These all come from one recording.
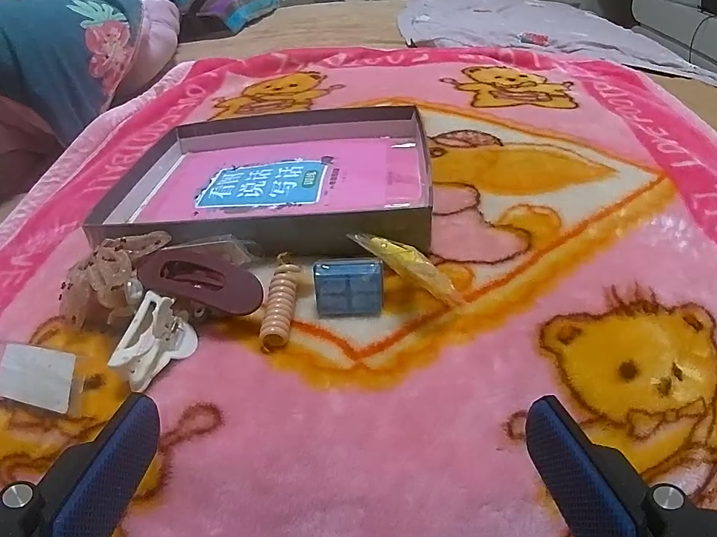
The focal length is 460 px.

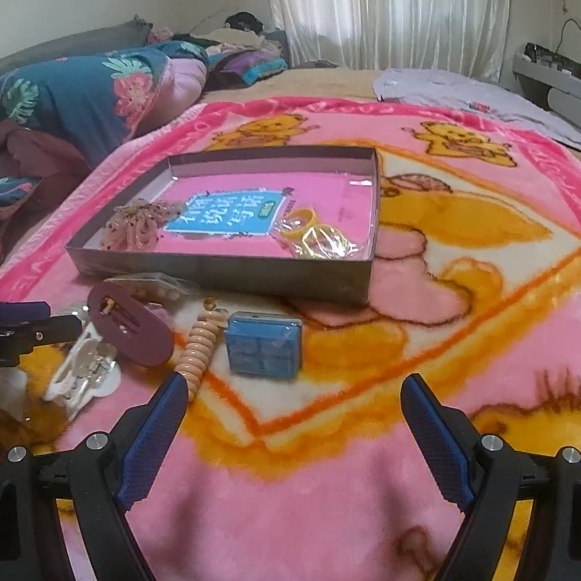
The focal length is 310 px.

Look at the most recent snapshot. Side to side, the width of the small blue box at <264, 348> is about 1.7 inches.
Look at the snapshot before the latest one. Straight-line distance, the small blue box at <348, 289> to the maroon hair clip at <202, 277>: 3.8 inches.
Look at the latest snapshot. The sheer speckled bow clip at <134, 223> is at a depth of 11.4 inches.
